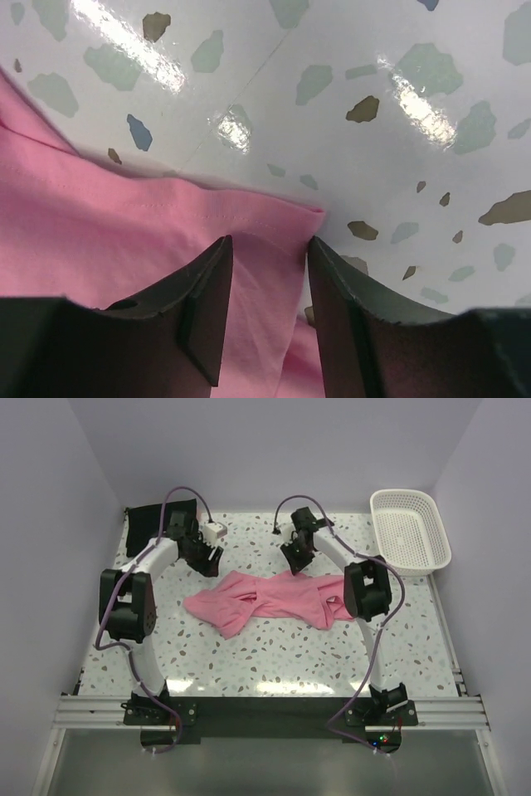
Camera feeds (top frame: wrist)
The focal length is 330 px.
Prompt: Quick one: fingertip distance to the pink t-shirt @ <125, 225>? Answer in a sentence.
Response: The distance from the fingertips to the pink t-shirt @ <125, 225> is 6.8 centimetres.

